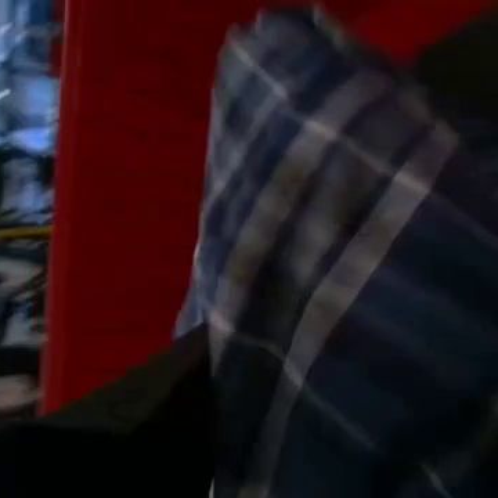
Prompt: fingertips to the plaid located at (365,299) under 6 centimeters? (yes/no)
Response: yes

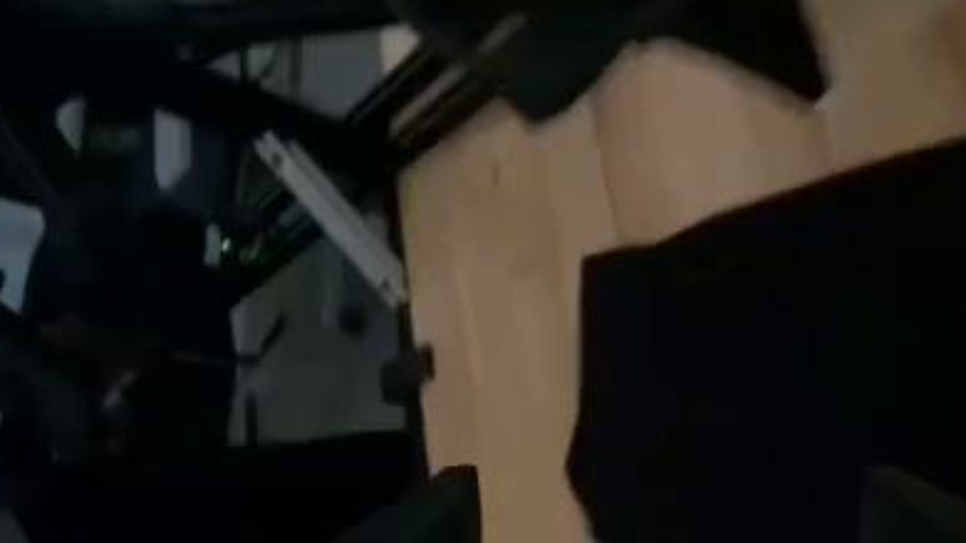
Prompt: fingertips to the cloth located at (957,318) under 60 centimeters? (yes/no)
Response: yes

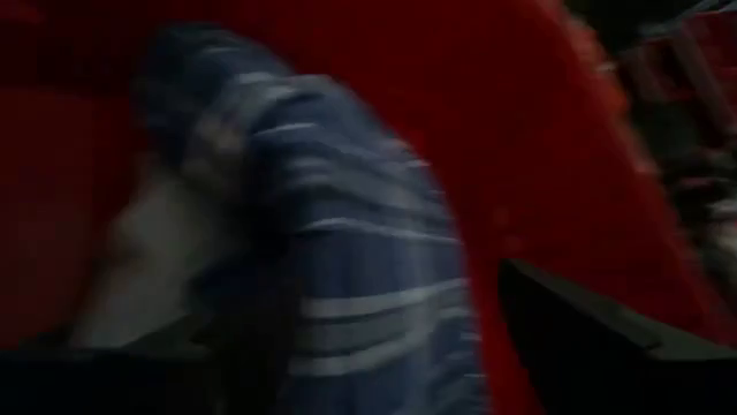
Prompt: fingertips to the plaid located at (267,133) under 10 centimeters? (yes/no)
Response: yes

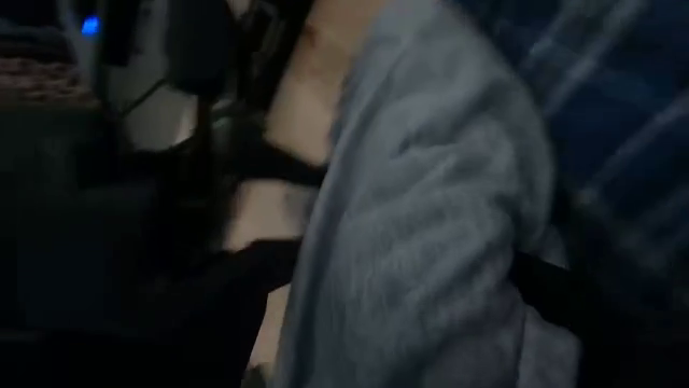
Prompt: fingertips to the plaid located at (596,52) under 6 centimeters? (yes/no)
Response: no

